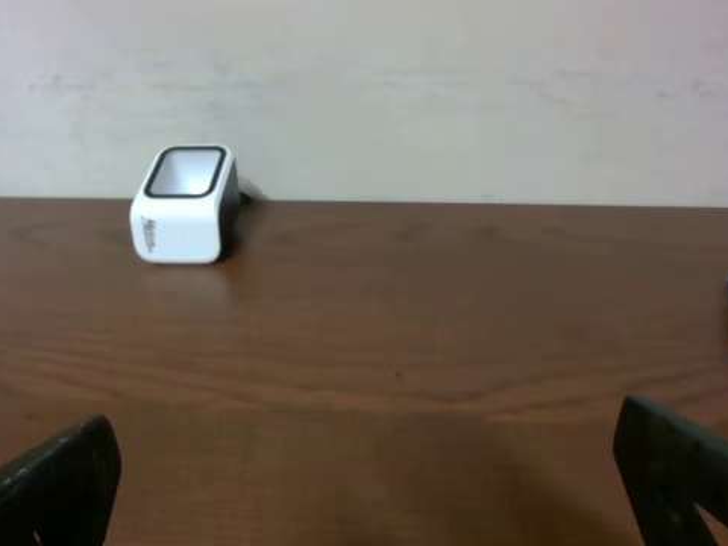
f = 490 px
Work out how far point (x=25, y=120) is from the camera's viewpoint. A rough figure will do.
59 cm.
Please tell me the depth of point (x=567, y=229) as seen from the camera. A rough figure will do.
54 cm from the camera.
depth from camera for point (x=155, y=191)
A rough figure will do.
Approximately 48 cm.
